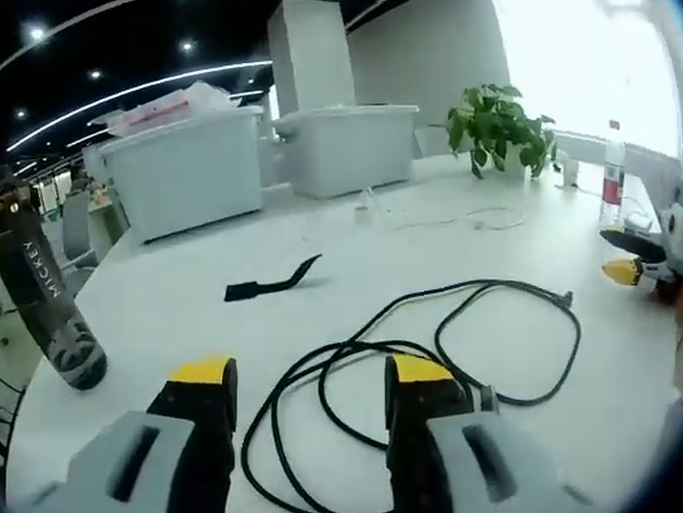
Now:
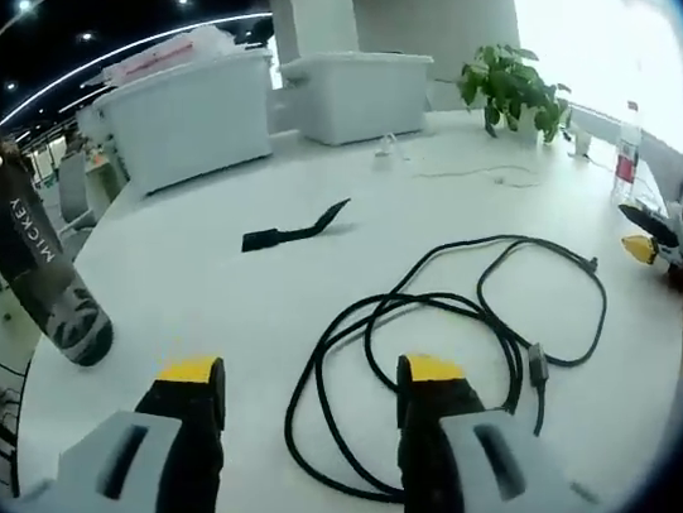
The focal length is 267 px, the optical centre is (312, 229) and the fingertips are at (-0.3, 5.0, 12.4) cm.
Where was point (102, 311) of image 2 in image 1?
[98, 345]
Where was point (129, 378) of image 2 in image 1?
[119, 404]
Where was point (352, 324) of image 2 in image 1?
[309, 367]
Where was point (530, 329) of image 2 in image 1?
[486, 370]
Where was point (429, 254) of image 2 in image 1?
[393, 303]
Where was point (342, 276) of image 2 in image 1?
[308, 325]
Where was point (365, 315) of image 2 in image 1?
[321, 360]
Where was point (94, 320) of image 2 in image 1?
[90, 351]
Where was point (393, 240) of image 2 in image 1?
[360, 292]
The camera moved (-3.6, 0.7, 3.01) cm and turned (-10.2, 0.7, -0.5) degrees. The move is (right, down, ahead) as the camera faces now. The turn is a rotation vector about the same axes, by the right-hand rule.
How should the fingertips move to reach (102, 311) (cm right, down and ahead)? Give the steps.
Match in image 1: (98, 345)
Lens distortion: too large to triangulate
Depth by eye ~ 20.2 cm
Right of the camera ~ -21.6 cm
Down from the camera ~ 8.4 cm
From the fingertips = (right, down, depth) - fingertips = (-21.6, 8.4, 20.2) - (-0.3, 5.0, 12.4) = (-21.3, 3.4, 7.8) cm
Would closing now pinch that exact spot? no
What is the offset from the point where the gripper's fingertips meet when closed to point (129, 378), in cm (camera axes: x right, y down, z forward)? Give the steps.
Match in image 1: (119, 404)
Lens distortion: too large to triangulate
Depth by eye ~ 16.2 cm
Right of the camera ~ -15.7 cm
Down from the camera ~ 12.8 cm
From the fingertips = (right, down, depth) - fingertips = (-15.7, 12.8, 16.2) - (-0.3, 5.0, 12.4) = (-15.4, 7.8, 3.8) cm
Would closing now pinch that exact spot? no
